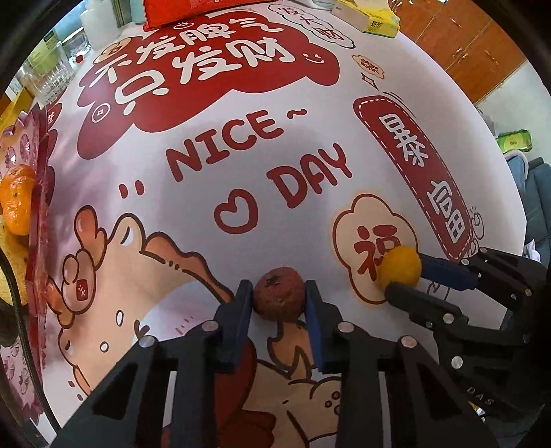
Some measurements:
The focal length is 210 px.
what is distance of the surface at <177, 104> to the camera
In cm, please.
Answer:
15.0 cm
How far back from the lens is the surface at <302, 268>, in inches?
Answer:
5.4 in
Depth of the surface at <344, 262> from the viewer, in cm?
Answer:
14.2 cm
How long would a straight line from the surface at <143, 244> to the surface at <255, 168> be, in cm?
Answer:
9.5 cm
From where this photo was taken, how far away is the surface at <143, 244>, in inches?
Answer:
4.9 in
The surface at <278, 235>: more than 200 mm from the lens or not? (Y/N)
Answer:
N
